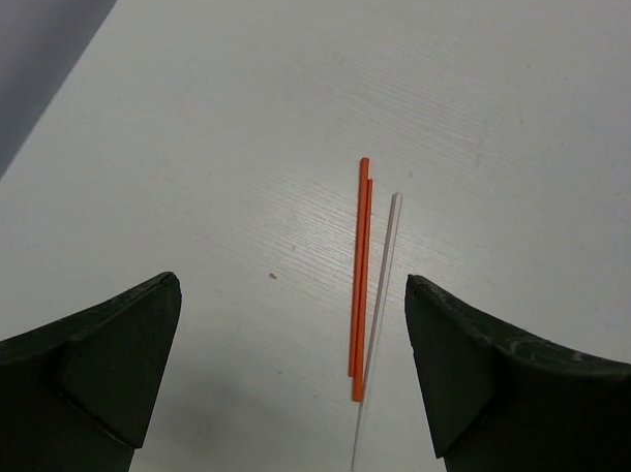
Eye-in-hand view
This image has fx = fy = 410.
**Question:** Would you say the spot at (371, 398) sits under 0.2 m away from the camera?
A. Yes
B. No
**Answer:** B.

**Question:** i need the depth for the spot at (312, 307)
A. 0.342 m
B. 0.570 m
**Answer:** A.

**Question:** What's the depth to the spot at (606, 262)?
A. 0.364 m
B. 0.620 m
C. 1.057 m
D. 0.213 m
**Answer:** A.

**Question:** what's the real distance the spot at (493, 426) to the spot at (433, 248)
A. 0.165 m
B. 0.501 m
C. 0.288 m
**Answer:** C.

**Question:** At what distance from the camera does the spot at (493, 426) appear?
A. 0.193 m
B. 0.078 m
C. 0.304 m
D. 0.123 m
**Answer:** B.

